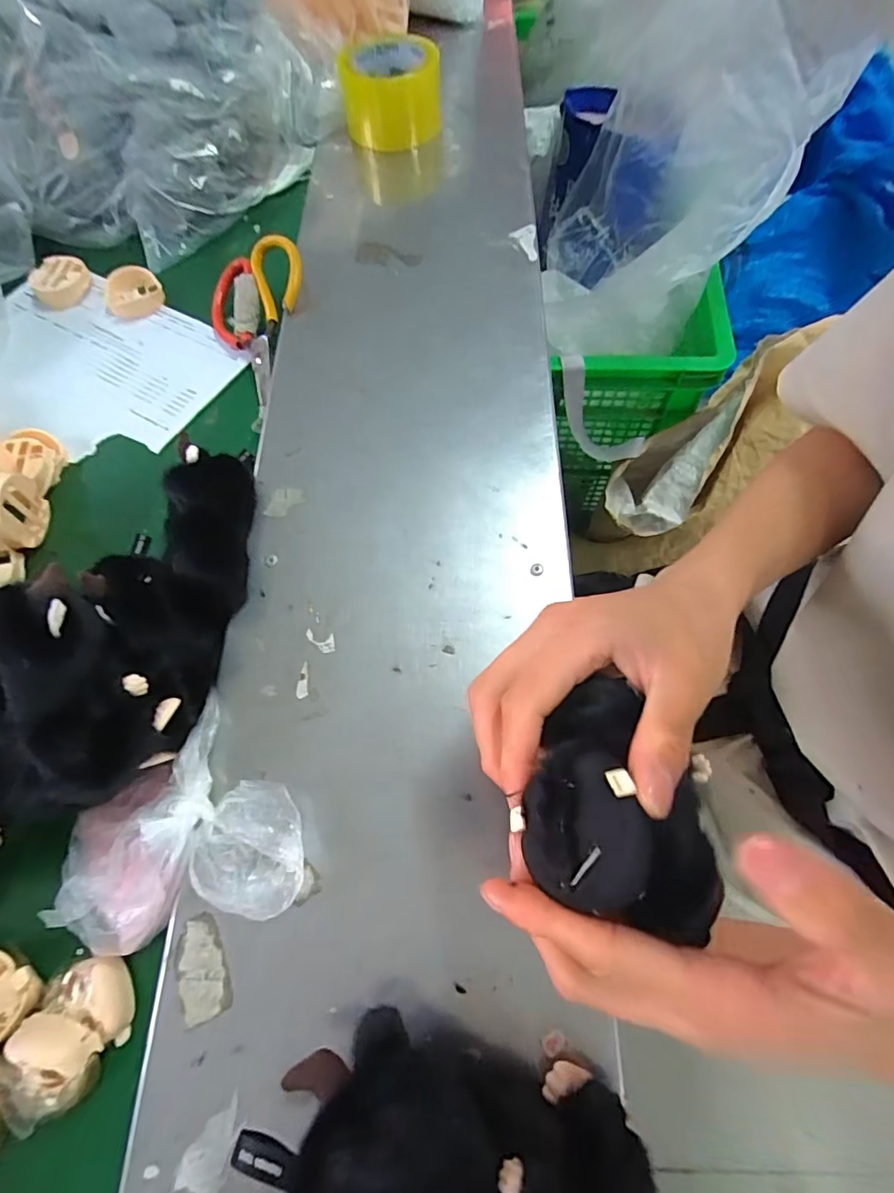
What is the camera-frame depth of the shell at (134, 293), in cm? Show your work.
Edges: (104, 294), (165, 295)
True span across the line of sight: about 6.2 cm
Span in pixels = sqrt((165 - 104)^2 + (295 - 294)^2) = 61 px
Focal length: about 520 px
Distance = focal length * true span / span in pixels = 520 * 6.2 / 61 = 52.9 cm
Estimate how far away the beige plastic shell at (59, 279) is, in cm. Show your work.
Edges: (27, 282), (92, 282)
True span across the line of sight: about 6.7 cm
Span in pixels = 92 - 27 = 65 px
Distance = focal length * true span / span in pixels = 520 * 6.7 / 65 = 53.6 cm
